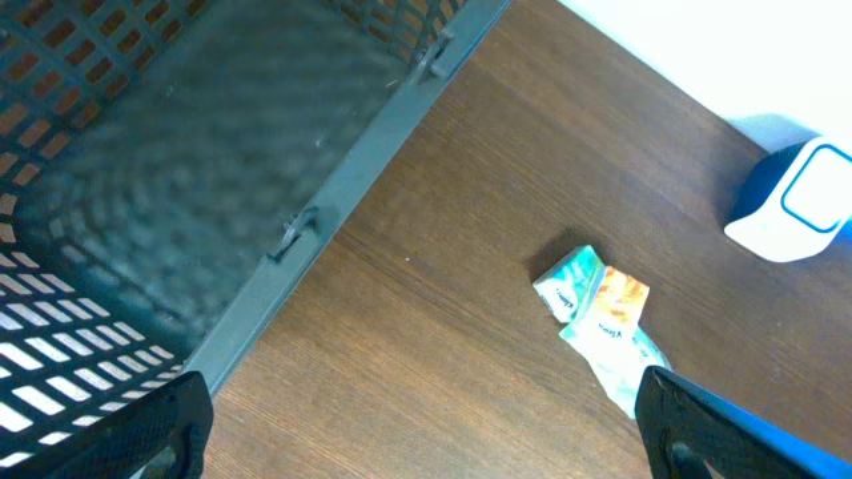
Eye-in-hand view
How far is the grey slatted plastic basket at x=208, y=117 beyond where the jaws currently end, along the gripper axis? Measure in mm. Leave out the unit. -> 363
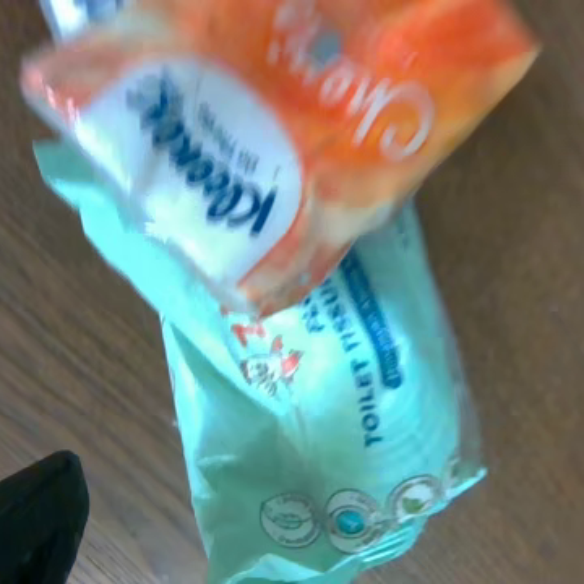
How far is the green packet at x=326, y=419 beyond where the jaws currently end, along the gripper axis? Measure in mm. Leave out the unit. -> 26
